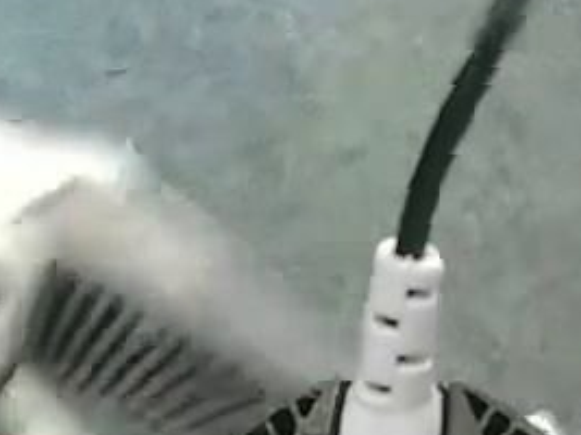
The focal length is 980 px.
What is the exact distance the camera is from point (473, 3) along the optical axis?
1.886 ft

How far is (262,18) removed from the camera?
0.530 meters

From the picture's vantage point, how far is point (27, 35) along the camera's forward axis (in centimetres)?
49.0

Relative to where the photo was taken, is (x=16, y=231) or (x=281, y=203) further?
(x=281, y=203)

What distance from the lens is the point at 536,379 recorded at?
17.47 inches

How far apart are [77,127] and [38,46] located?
0.159 ft

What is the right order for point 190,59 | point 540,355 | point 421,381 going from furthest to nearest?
point 190,59, point 540,355, point 421,381

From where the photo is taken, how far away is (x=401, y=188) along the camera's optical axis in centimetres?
48.8

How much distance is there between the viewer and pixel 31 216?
11.7cm

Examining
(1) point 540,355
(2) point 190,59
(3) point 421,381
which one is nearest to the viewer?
(3) point 421,381

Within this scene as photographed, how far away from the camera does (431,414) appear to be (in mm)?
115

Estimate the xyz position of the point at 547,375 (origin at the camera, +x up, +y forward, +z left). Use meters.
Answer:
(-0.074, 0.446, -0.119)

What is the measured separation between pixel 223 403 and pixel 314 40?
416 millimetres

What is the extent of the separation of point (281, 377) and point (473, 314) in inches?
13.32

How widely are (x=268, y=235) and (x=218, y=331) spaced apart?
1.086 feet

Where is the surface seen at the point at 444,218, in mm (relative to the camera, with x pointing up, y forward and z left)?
(0, 483, -76)

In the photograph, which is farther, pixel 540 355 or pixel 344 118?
pixel 344 118

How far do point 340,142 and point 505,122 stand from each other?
99 millimetres

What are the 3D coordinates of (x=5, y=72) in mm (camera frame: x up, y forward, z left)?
(66, 477, 127)

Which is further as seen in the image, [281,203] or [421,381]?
[281,203]

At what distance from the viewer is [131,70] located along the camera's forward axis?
49.3 centimetres

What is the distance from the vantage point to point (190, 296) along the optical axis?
12.5 cm

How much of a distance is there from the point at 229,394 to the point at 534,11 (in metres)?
0.501
